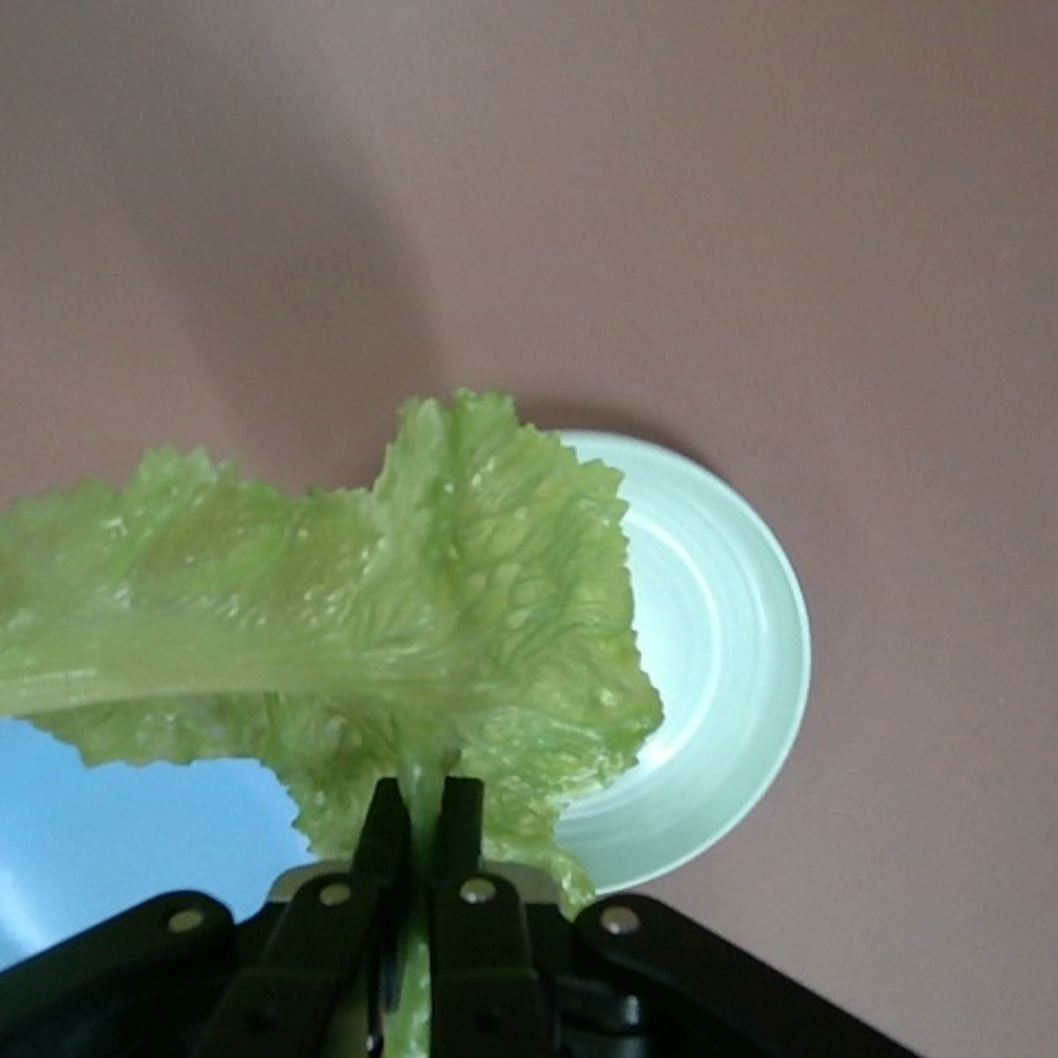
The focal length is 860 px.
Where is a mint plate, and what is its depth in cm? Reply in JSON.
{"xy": [719, 642], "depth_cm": 35.2}
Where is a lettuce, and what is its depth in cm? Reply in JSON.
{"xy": [318, 620], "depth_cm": 13.8}
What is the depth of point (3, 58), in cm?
29.6
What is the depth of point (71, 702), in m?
0.14
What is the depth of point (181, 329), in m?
0.32
